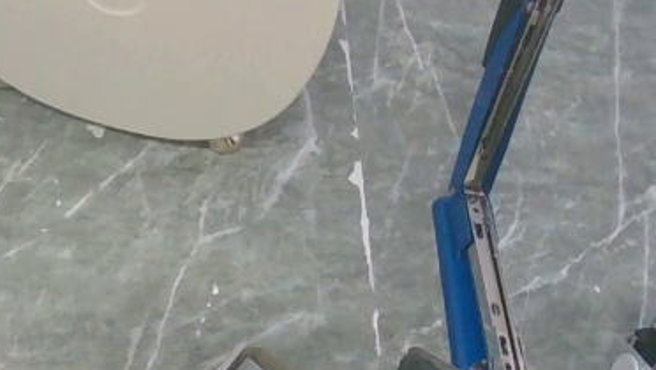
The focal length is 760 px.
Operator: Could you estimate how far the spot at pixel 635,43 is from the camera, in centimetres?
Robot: Around 70.4 centimetres.
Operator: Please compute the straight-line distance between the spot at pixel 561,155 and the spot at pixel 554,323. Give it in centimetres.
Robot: Around 14.4 centimetres.
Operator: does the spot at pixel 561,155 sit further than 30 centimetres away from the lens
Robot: Yes.
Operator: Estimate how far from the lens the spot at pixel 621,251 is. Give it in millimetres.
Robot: Around 566 millimetres.
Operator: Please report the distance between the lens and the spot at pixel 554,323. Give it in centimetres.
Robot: Around 51.4 centimetres.
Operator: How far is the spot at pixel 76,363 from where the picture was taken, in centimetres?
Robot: Around 40.1 centimetres.
